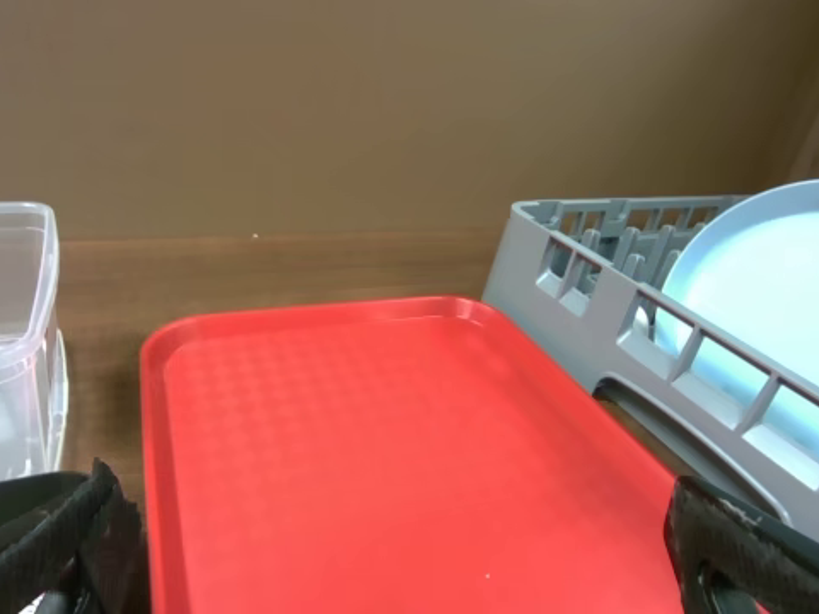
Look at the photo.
Lateral shift needed to align the end effector with the plate at <813, 272>? Give it in cm. Tell me briefly. -> From here, 29.5 centimeters to the right.
How far must you still advance to be level with the plate at <813, 272>? Give it in cm. Tell me briefly. -> About 29.5 centimeters.
